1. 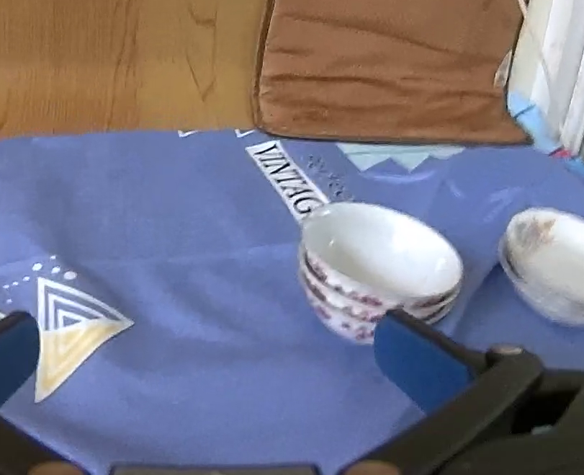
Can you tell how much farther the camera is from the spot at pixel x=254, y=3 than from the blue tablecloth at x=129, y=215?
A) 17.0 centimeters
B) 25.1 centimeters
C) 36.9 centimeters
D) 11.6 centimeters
A) 17.0 centimeters
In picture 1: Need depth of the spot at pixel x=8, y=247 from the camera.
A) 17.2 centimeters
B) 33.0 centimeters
B) 33.0 centimeters
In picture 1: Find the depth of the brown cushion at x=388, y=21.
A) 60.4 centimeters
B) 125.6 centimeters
A) 60.4 centimeters
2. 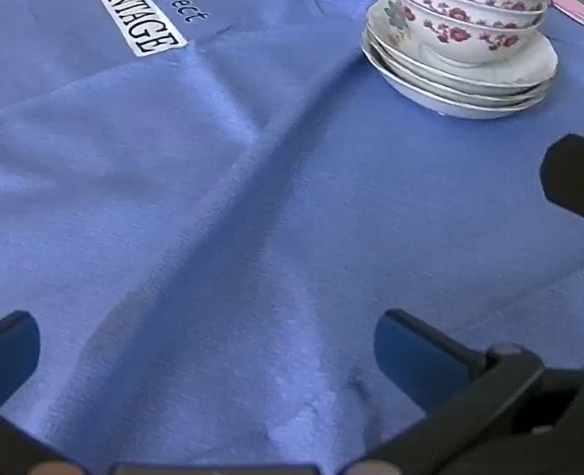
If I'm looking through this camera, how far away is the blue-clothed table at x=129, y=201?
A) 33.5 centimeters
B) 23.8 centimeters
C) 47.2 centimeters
B) 23.8 centimeters
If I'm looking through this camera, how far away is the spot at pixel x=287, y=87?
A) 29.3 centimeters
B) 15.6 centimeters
A) 29.3 centimeters
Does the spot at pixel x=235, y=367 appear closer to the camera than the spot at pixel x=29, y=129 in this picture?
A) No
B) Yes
B) Yes
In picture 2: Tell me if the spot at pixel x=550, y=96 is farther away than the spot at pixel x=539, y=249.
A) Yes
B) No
A) Yes
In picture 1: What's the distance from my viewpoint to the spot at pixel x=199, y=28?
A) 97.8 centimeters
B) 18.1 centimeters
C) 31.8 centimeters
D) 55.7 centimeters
D) 55.7 centimeters
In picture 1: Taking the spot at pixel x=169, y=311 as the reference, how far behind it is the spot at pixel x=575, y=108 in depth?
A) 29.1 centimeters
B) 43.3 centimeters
B) 43.3 centimeters
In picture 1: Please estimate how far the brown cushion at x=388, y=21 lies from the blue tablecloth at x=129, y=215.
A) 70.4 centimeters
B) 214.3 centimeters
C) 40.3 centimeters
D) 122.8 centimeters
C) 40.3 centimeters
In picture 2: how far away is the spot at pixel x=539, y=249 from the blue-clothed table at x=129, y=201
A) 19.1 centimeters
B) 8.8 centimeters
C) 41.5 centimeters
A) 19.1 centimeters
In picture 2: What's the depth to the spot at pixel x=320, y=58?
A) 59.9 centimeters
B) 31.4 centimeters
B) 31.4 centimeters
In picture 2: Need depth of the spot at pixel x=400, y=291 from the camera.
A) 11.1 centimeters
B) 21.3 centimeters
B) 21.3 centimeters
